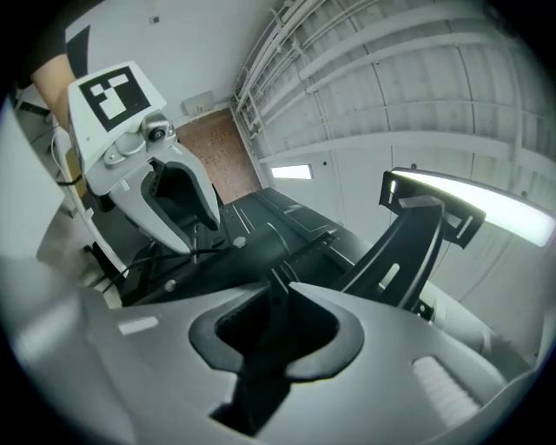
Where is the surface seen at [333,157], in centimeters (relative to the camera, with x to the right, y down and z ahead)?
(64.4, -76.6, 147.8)

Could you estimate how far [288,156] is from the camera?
6.579ft

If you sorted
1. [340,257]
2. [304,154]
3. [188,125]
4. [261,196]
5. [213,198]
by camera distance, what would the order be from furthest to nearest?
[188,125] → [304,154] → [261,196] → [340,257] → [213,198]

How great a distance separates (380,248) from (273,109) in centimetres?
248.7

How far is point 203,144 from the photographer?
2545 mm

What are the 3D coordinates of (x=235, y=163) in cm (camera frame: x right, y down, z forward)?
(-112.0, -136.9, 298.8)

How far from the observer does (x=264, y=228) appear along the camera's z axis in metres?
0.148

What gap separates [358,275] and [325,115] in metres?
1.721

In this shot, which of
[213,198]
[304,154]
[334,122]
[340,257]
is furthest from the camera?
[304,154]

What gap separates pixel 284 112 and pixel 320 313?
2338 millimetres

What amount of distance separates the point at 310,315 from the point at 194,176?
17.7 centimetres

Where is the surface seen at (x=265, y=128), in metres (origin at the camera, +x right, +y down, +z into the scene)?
(-0.314, -1.795, 2.264)

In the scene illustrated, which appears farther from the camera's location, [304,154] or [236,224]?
[304,154]

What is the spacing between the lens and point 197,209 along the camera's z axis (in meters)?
0.146

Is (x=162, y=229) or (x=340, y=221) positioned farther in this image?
(x=340, y=221)

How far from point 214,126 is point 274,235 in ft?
11.782

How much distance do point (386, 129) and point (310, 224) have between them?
1238 millimetres

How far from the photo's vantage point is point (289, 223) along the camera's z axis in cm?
36.8

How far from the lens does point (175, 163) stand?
0.376ft

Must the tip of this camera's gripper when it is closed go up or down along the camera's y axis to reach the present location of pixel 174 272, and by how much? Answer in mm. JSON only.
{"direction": "down", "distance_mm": 95}

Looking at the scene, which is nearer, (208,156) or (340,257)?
(340,257)

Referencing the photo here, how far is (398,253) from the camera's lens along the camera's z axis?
0.120 metres

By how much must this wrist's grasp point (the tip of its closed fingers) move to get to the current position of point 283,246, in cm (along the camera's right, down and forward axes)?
(0.9, -2.4, 3.2)

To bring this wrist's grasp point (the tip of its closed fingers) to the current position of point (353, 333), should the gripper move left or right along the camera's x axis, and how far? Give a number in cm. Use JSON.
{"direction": "right", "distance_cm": 3.7}

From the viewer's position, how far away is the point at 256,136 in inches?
108.02

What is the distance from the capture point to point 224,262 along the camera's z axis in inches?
4.84

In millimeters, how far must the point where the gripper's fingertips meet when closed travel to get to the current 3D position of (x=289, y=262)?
125
